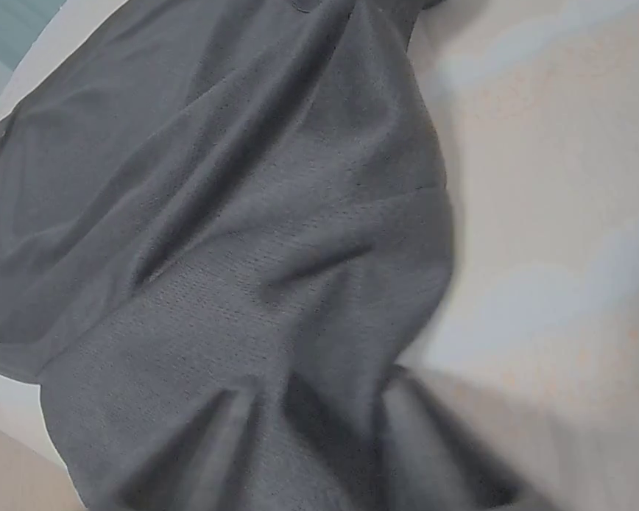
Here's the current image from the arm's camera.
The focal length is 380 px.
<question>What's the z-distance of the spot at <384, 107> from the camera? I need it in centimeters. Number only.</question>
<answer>12.7</answer>
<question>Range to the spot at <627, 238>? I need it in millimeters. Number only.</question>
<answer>74</answer>
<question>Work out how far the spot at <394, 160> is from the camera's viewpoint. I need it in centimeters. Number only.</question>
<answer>12.5</answer>
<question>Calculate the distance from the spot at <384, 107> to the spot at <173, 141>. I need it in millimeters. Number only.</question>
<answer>126</answer>
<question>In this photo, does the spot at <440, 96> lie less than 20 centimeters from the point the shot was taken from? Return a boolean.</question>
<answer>true</answer>
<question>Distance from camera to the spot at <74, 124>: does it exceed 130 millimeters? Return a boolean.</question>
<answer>true</answer>
